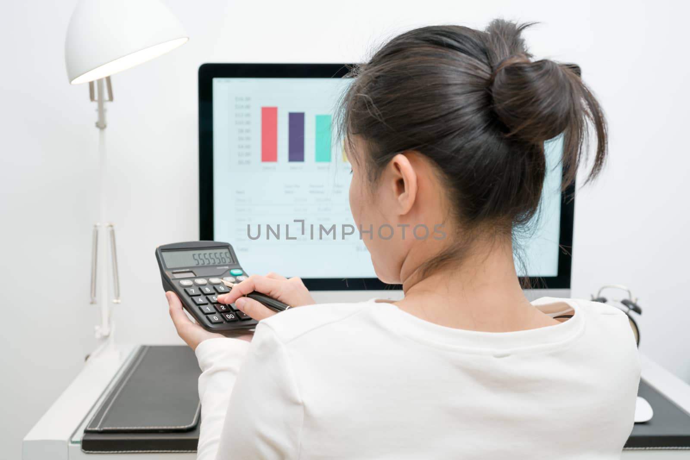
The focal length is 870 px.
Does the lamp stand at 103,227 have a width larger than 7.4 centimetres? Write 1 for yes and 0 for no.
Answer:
0
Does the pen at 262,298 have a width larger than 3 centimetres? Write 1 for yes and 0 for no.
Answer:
0
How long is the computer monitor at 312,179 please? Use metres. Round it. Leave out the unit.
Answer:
0.62
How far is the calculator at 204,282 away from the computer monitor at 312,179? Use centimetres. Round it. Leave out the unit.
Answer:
29
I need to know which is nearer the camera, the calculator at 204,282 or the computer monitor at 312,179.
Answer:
calculator
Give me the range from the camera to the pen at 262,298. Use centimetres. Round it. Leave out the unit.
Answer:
107
